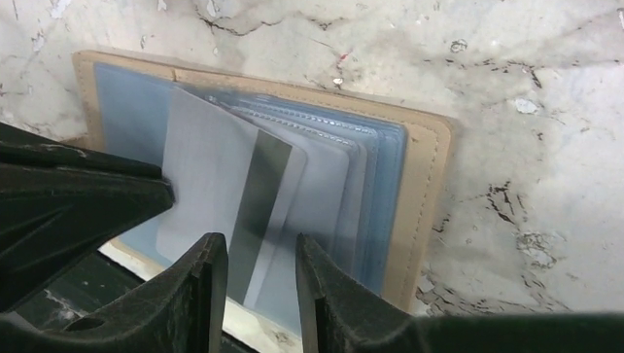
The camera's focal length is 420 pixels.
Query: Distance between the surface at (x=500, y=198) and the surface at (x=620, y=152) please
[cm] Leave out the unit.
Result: 3.0
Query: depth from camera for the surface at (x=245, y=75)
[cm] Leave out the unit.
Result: 14.9
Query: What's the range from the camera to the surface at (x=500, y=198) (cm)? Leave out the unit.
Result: 12.7
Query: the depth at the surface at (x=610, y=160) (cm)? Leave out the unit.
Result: 11.2
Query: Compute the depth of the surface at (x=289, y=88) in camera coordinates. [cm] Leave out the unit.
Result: 14.3
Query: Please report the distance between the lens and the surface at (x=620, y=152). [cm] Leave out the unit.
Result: 11.0
